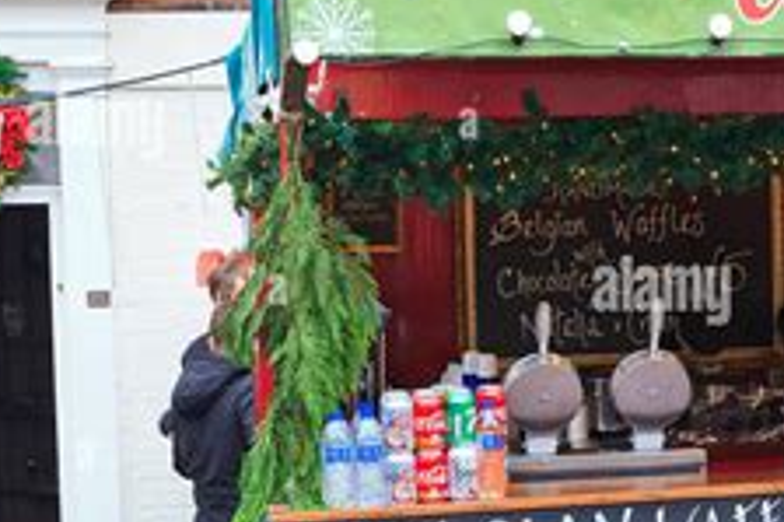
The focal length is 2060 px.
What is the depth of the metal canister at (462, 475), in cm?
575.8
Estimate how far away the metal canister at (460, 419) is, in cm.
578.9
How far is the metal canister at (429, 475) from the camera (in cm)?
576.6
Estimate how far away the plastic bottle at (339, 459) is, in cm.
566.0
